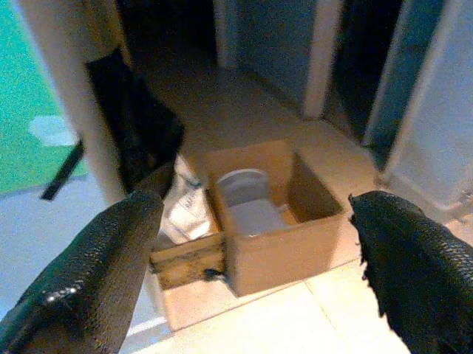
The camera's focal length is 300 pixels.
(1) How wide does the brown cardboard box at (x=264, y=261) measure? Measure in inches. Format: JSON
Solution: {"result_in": 12.2}
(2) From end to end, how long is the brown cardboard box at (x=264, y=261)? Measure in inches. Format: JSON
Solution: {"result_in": 17.2}
